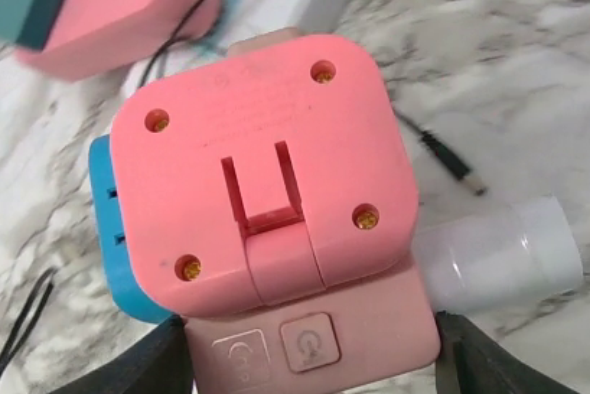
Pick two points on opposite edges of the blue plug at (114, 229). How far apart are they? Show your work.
Real span ≈ 4.8 cm
Edges: (88, 155), (147, 323)
Span in the image = √((147 - 88)² + (323 - 155)²) = 178 px
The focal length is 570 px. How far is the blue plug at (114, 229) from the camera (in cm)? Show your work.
Depth = focal length · real span / span in the image = 570 · 4.8 / 178 = 15.4 cm
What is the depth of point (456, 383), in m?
0.122
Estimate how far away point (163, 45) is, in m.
0.258
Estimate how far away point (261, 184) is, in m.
0.124
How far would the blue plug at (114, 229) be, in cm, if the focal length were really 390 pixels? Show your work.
Depth = focal length · real span / span in the image = 390 · 4.8 / 178 = 10.5 cm
